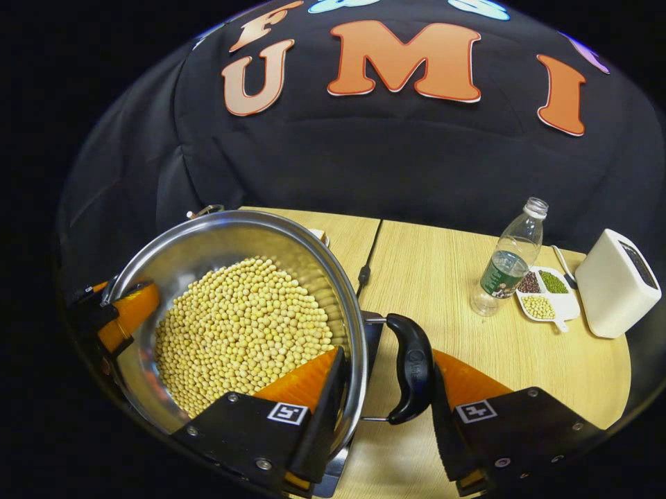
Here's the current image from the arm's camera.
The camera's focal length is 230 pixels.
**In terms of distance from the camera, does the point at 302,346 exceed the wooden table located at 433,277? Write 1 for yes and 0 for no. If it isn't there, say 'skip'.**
0

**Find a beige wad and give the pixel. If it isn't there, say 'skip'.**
skip

